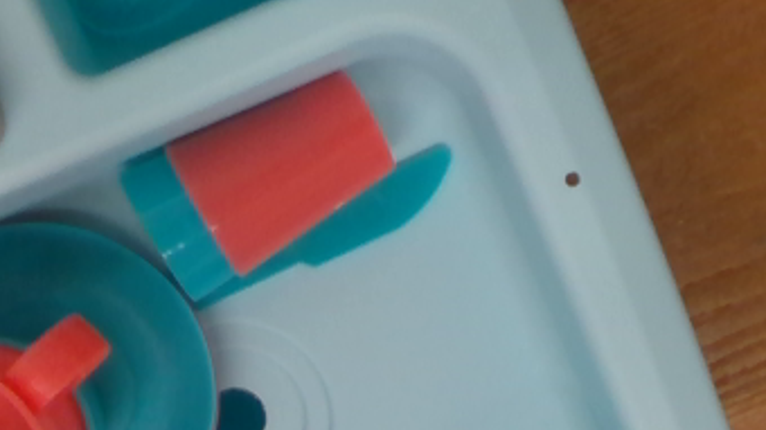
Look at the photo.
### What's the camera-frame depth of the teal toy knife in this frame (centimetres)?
40.0 cm.

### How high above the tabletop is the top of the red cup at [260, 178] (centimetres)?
7.0 cm.

